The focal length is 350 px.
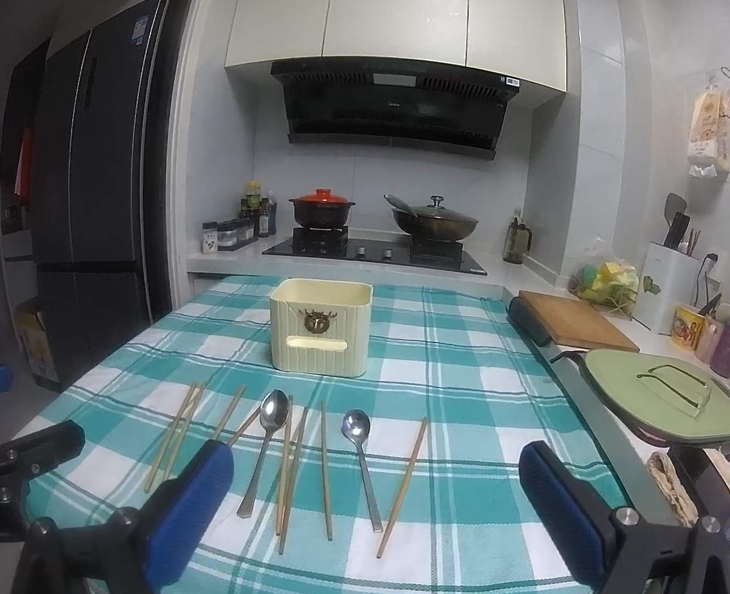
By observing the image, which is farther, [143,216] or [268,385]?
[143,216]

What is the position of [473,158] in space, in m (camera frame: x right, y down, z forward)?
(0.470, -0.624, 1.404)

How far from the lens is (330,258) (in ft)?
3.631

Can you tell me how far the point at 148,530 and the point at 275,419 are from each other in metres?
0.379

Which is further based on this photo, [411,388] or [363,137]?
[363,137]

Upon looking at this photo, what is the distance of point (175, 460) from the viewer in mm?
331

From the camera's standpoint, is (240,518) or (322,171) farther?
(322,171)

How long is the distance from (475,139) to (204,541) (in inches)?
58.95

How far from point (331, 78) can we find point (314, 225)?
22.92 inches

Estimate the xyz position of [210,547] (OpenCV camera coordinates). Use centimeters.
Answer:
(-14.4, 22.1, 23.0)

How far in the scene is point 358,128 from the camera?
132.3 cm

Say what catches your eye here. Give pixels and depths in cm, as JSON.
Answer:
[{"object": "chopsticks", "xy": [327, 468], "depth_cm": 35.2}]

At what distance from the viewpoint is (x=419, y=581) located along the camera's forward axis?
0.220 meters

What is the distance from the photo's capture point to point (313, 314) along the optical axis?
0.518 metres

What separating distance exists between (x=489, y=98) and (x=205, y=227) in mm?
1140

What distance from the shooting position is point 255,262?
104.2 centimetres

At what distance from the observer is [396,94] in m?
1.180

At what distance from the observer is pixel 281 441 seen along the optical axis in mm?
390
